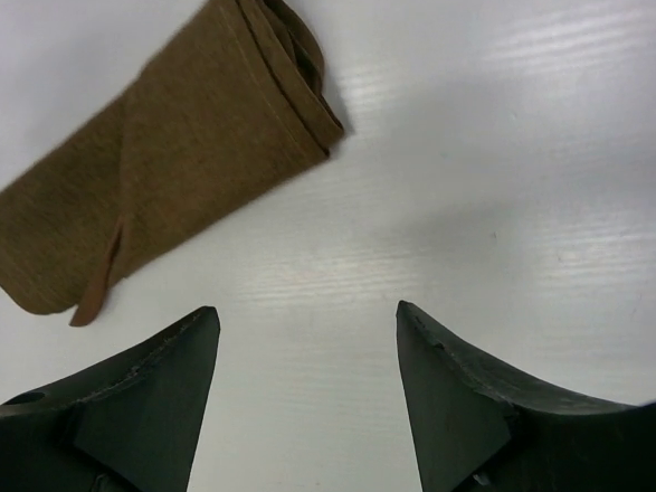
the spot at pixel (357, 379) depth (from camera) ... 26 cm
Distance (the spot at pixel (266, 109), the spot at pixel (462, 368)) ... 15 cm
lens-to-spot at pixel (416, 287) distance ... 23 cm
range the spot at pixel (357, 379) to the spot at pixel (260, 34) ... 19 cm
the spot at pixel (260, 34) depth from viewpoint ... 19 cm
the spot at pixel (462, 368) distance to camera ... 9 cm
the spot at pixel (115, 258) range from camera ... 27 cm
the spot at pixel (49, 348) depth beyond the spot at pixel (266, 109) ... 15 cm
